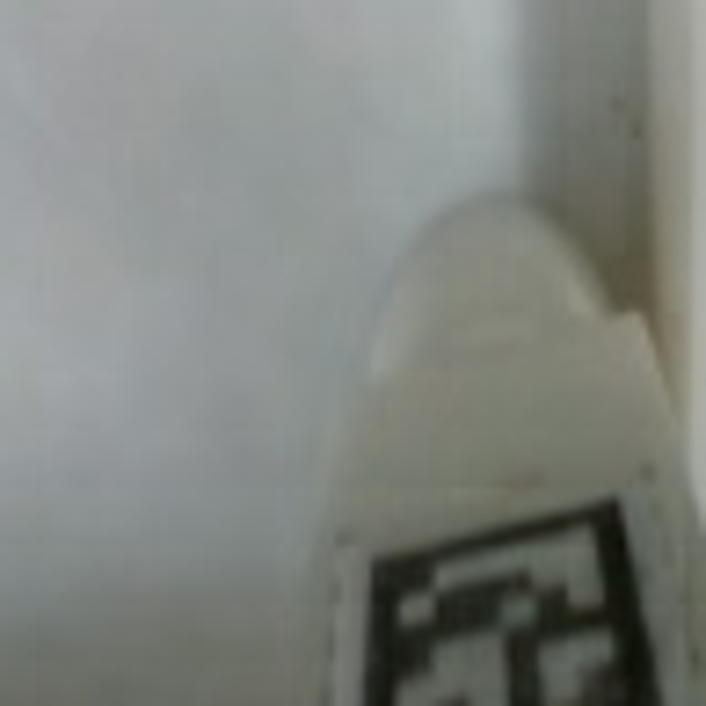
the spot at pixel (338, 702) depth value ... 80 mm
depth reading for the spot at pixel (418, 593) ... 87 mm
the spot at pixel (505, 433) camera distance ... 101 mm
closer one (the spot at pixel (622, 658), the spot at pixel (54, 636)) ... the spot at pixel (622, 658)
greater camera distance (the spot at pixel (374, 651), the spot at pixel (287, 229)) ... the spot at pixel (287, 229)
